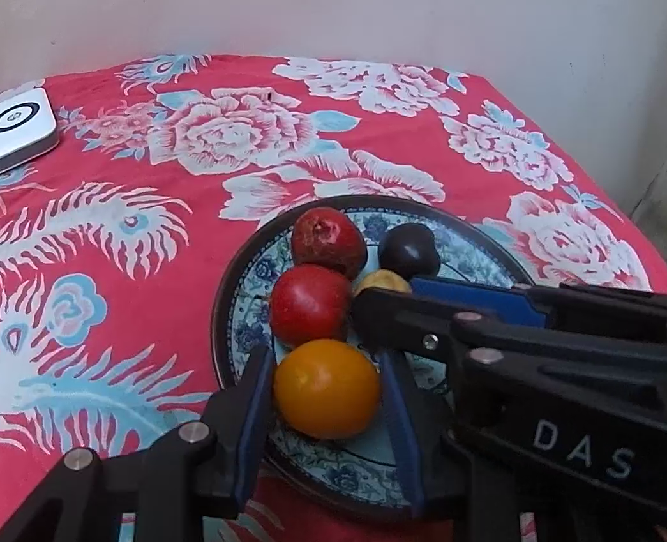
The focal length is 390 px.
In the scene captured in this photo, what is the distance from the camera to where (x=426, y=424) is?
0.083 metres

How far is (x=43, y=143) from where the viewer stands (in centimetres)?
18.9

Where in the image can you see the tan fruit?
(382,281)

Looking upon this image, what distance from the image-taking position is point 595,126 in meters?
0.545

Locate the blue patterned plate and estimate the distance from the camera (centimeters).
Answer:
(240, 269), 15.2 centimeters

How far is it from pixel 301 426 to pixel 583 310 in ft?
0.336

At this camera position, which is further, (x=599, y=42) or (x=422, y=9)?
(x=599, y=42)

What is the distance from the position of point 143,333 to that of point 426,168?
0.649ft

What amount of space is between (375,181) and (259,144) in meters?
0.076

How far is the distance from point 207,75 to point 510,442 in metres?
0.323

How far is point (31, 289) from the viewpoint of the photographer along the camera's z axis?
0.456 ft

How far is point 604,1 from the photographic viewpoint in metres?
0.345

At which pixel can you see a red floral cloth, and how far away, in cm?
(87, 230), 16.5 cm

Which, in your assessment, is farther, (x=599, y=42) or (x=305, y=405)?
(x=599, y=42)

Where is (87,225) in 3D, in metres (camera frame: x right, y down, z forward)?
(-0.123, -0.022, 0.167)

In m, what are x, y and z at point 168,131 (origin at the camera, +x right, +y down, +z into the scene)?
(-0.108, -0.091, 0.227)

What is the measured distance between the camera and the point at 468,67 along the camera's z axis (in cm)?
39.9

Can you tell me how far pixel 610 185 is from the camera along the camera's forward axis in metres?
0.710

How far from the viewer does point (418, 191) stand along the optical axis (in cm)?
23.0

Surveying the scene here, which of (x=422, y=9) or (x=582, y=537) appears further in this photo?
(x=422, y=9)
